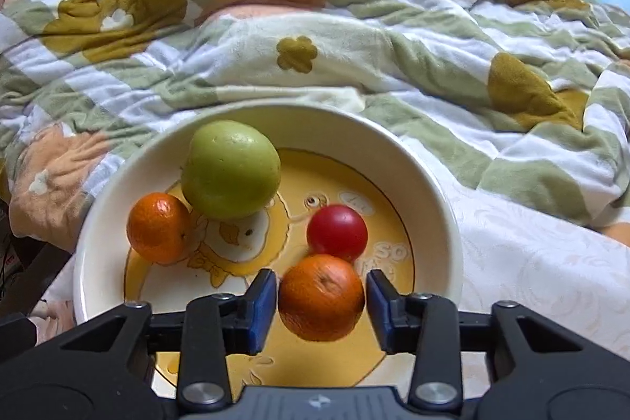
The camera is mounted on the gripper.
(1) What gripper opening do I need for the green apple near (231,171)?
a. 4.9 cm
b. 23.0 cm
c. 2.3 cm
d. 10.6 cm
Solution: a.
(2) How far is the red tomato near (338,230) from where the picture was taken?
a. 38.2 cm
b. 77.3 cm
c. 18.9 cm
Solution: c.
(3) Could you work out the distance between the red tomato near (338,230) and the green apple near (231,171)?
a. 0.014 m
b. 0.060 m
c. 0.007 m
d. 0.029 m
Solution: b.
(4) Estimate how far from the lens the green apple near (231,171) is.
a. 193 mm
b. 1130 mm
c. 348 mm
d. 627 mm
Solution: a.
